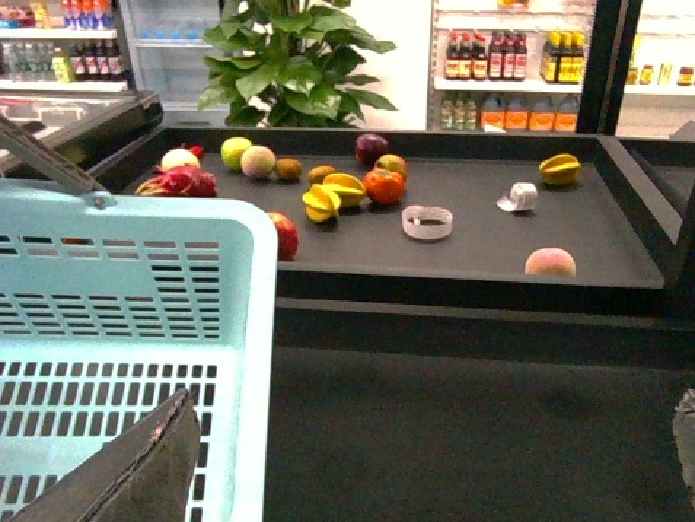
1. Can you tell how far the dark table seen at [490, 500] is from the camera in m? Answer in a sentence.
The camera is 0.592 m from the dark table seen at [490, 500].
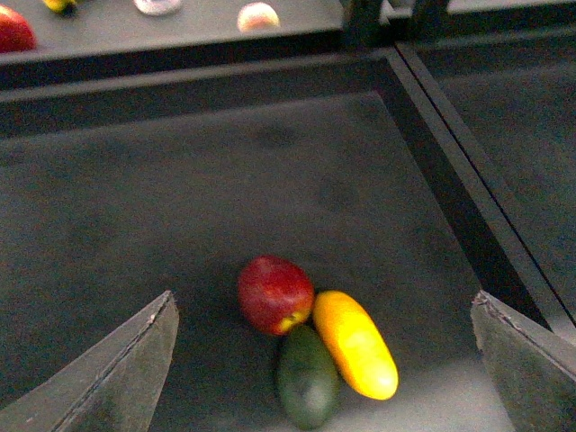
2. Can you tell how far the yellow-orange mango seen at [355, 344] is from the camera in m? Answer in a sentence.
The camera is 0.351 m from the yellow-orange mango seen at [355, 344].
